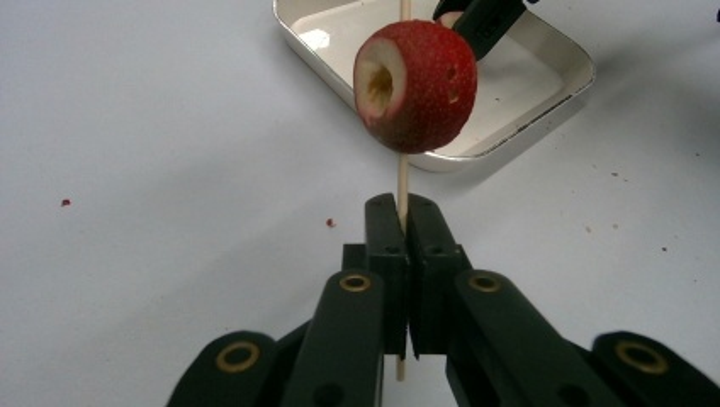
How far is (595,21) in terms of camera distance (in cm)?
28.4

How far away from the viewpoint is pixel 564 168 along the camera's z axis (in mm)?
192

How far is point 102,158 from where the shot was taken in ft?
0.504

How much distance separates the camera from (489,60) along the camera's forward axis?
22.8 cm

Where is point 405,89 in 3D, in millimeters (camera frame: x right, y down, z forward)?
(9, -23, 74)

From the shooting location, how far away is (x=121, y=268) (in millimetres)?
131

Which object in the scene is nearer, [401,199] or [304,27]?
[401,199]

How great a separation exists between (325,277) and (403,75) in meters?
0.089

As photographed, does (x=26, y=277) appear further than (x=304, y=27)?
No

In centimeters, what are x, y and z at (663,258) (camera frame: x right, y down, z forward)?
(14.1, 2.5, 17.0)

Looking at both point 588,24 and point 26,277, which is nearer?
point 26,277

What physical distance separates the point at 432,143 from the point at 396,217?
0.070 feet

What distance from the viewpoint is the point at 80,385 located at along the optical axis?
11.1 centimetres

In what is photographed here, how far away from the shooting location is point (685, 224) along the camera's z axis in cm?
18.3

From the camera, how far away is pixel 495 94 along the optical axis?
0.211 metres

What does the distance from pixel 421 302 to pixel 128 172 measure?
0.451ft

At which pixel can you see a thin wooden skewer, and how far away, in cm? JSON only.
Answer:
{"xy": [403, 173], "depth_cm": 8.8}

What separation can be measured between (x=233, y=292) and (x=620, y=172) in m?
0.202
